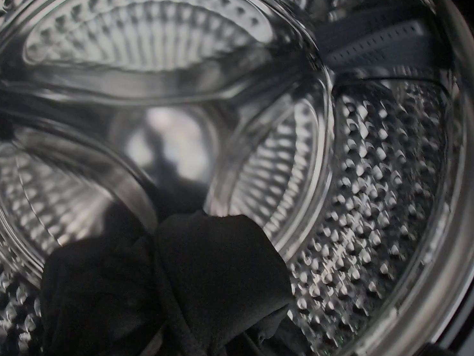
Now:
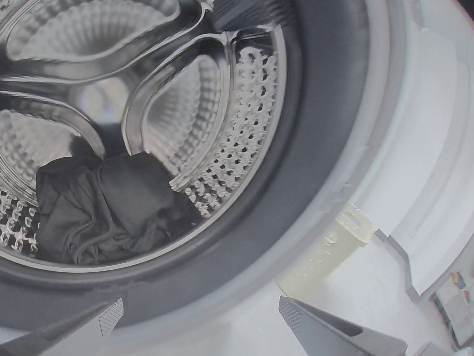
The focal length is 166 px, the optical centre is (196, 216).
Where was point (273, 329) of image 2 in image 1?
out of view
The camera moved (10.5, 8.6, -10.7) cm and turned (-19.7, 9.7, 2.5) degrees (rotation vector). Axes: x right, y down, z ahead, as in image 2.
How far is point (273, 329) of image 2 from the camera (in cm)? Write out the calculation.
Match in image 1: out of view, so can't triangulate
Depth by eye ≈ 43.7 cm
